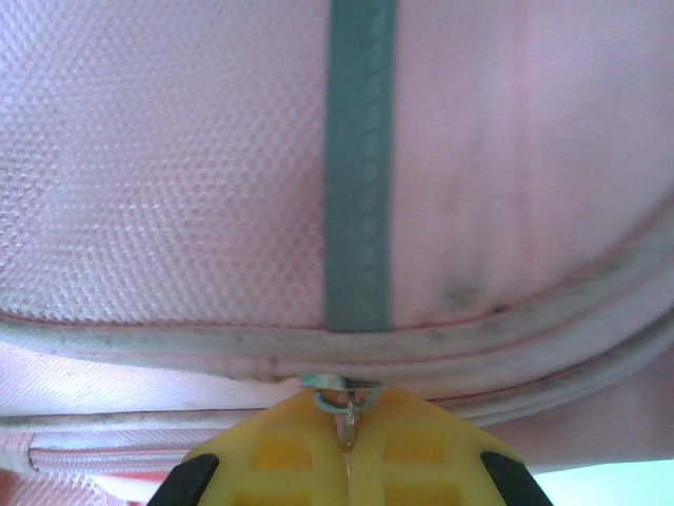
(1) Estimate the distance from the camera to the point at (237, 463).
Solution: Around 62 mm
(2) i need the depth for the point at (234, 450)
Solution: Around 65 mm
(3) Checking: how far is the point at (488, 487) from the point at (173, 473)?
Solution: Around 44 mm
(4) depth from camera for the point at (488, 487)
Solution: Around 55 mm
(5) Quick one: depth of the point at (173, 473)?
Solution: Around 59 mm
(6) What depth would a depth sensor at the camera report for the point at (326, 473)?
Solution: Around 59 mm
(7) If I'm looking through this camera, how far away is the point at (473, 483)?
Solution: Around 56 mm
